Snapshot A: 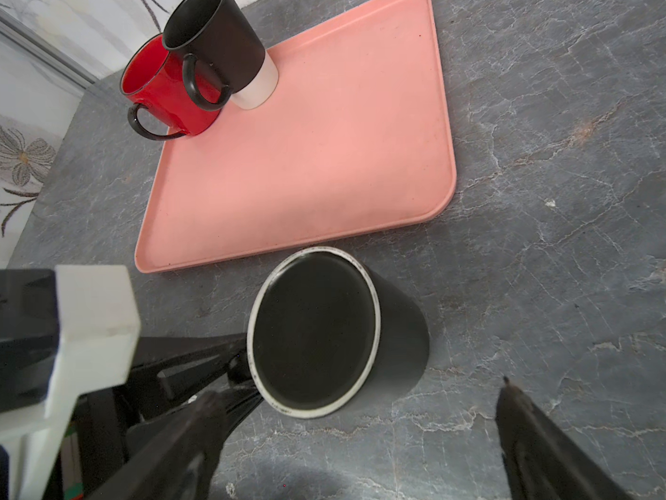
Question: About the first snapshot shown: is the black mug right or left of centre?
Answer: Left.

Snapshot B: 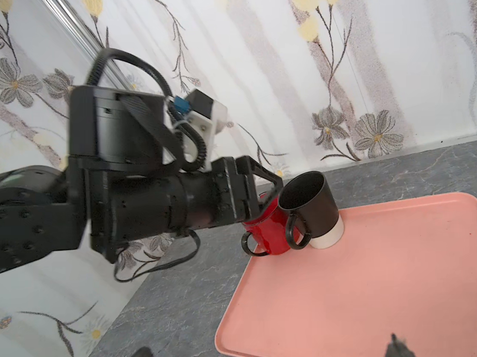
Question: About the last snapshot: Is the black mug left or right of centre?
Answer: Right.

